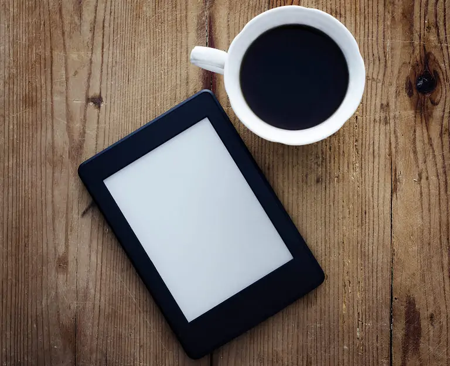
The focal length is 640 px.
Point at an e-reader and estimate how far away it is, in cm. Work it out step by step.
Location: (200, 224)
Opposite edges: (142, 128), (261, 320)
Apparent size = √((261 - 142)² + (320 - 128)²) = 226 px
True size ≈ 17.2 cm
Depth = focal length × true size / apparent size = 640 × 17.2 / 226 = 48.7 cm
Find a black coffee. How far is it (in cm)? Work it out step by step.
Location: (294, 77)
Opposite edges: (240, 75), (348, 78)
Apparent size = √((348 - 240)² + (78 - 75)²) = 108 px
True size ≈ 7.5 cm
Depth = focal length × true size / apparent size = 640 × 7.5 / 108 = 44.4 cm
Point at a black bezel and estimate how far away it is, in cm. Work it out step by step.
Location: (249, 296)
Opposite edges: (142, 127), (259, 322)
Apparent size = √((259 - 142)² + (322 - 127)²) = 227 px
True size ≈ 17.2 cm
Depth = focal length × true size / apparent size = 640 × 17.2 / 227 = 48.5 cm
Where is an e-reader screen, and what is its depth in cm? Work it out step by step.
Location: (198, 219)
Opposite edges: (154, 149), (241, 290)
Apparent size = √((241 - 154)² + (290 - 149)²) = 166 px
True size ≈ 12.6 cm
Depth = focal length × true size / apparent size = 640 × 12.6 / 166 = 48.6 cm
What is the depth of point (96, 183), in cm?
48.5
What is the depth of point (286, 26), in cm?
43.5
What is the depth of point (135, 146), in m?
0.482
